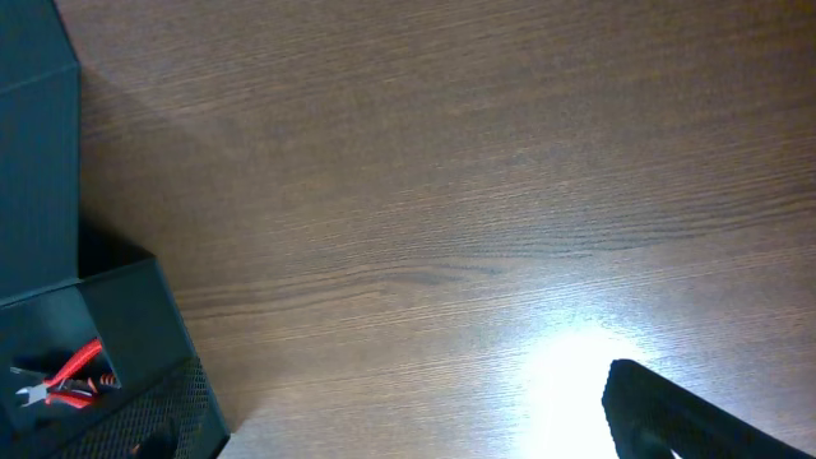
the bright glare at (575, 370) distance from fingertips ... 0.318 metres
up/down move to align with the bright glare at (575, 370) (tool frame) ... 0.192 metres down
